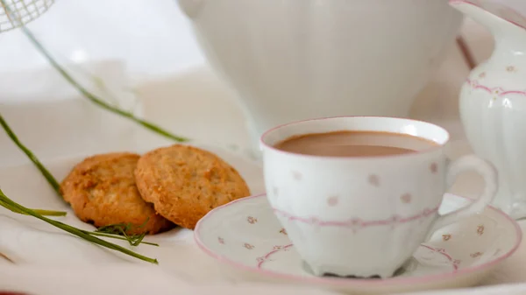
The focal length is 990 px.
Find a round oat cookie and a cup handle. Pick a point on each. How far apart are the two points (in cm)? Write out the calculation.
Round oat cookie: pixel (187, 183), depth ~ 52.3 cm
Cup handle: pixel (483, 198), depth ~ 43.2 cm
Gap in the image plane ~ 13.7 cm
Depth gap = 52.3 - 43.2 = 9.1 cm
Distance = sqrt(gap in the image plane**2 + depth gap**2) = sqrt(13.7**2 + 9.1**2) = 16.4 cm
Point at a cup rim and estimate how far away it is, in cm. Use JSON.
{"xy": [354, 158], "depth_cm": 41.1}
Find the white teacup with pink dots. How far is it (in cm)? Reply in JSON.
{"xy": [365, 197], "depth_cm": 41.3}
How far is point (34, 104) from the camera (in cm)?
69.5
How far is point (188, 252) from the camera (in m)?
0.499
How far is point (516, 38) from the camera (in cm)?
51.6
